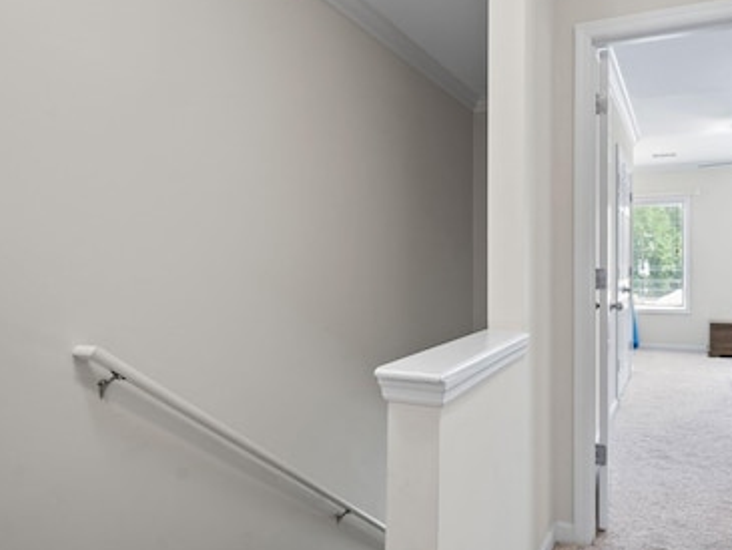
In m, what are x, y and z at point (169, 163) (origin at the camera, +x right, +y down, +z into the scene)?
(-0.65, -0.38, 2.04)

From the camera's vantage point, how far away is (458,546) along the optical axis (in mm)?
1243

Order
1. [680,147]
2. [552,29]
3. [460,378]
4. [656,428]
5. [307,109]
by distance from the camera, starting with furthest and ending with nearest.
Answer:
[680,147] > [656,428] > [307,109] > [552,29] > [460,378]

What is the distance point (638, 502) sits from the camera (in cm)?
253

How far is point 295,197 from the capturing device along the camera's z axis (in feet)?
8.65

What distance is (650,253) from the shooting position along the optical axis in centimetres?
770

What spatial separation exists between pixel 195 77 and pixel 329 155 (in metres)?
0.86

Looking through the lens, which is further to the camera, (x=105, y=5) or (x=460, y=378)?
(x=105, y=5)

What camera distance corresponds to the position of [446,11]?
3.01 metres

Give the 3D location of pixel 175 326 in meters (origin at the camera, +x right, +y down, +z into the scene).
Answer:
(-0.64, 0.17, 2.06)

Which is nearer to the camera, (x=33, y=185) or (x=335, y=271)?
(x=33, y=185)

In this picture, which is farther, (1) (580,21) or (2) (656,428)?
(2) (656,428)

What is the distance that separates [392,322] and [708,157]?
563cm

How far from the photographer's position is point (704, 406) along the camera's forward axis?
170 inches

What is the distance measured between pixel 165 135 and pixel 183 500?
1.26 metres

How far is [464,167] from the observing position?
4.49m

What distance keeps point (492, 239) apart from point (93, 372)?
127cm

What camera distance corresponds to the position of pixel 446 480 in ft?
3.83

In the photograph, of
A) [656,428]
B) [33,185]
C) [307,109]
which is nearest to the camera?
[33,185]

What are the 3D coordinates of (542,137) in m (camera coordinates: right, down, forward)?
(0.65, -0.50, 1.99)

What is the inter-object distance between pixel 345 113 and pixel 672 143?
4782mm

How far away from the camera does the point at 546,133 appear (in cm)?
205

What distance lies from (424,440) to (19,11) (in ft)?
4.99
